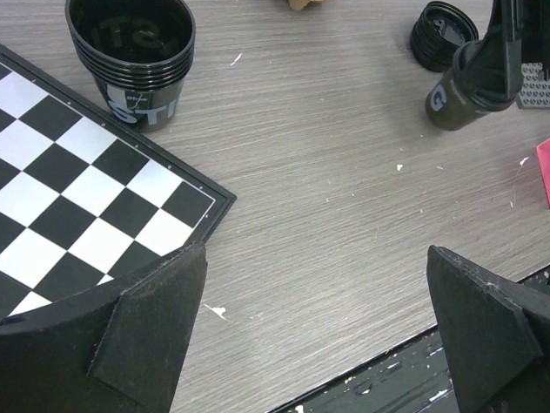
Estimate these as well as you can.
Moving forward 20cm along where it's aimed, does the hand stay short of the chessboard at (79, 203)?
Nope
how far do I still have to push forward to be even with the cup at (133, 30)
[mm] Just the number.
251
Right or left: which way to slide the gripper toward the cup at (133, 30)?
left
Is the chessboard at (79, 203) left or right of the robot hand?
left
